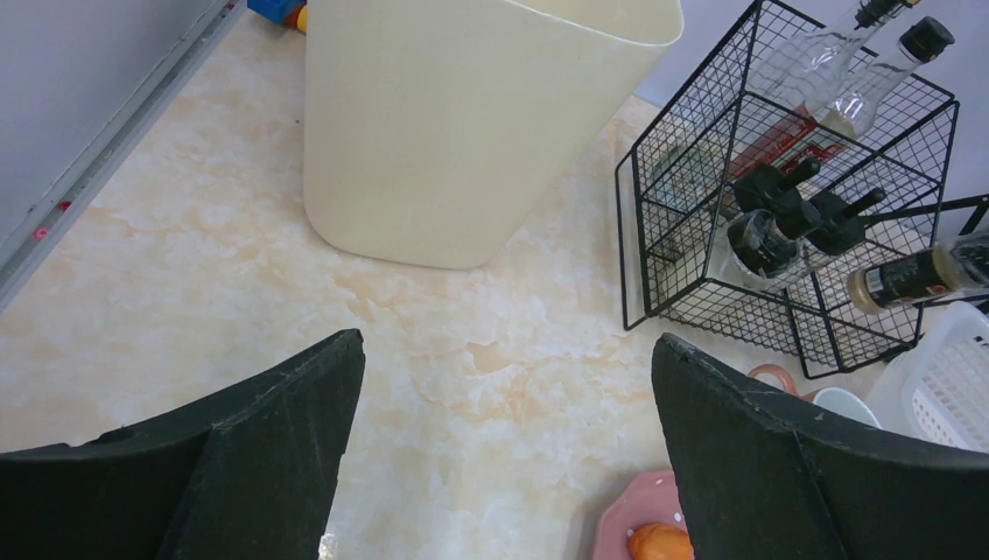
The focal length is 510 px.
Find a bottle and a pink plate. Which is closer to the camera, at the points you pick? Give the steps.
Bottle: at (946, 268), depth ≈ 35.9 cm
Pink plate: at (647, 504), depth ≈ 41.3 cm
Depths: 35.9 < 41.3
Closer: bottle
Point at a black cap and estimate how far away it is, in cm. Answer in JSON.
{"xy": [928, 37], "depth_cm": 40.0}
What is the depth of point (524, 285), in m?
0.49
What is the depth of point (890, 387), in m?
0.50
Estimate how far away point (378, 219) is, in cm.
37.9
